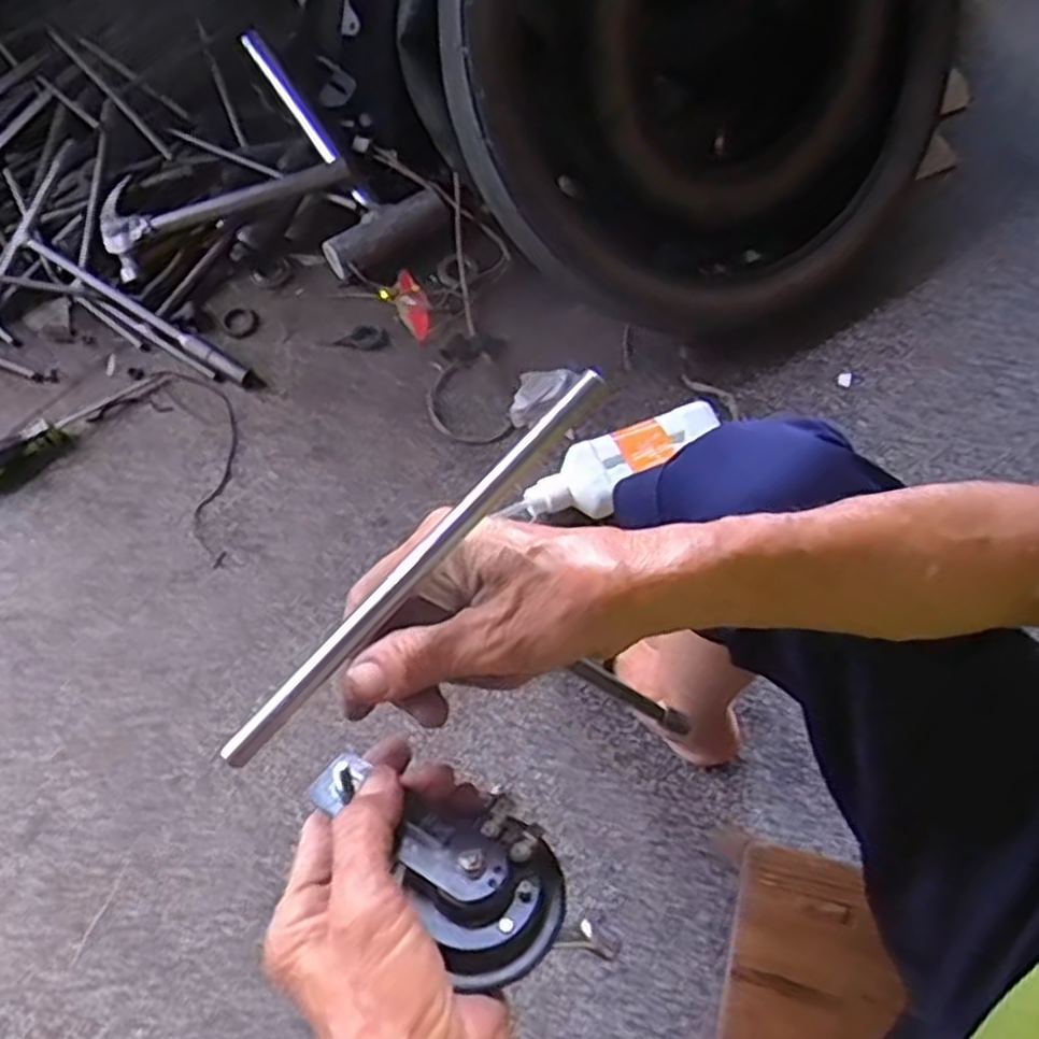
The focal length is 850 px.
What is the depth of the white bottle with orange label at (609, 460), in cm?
85.2
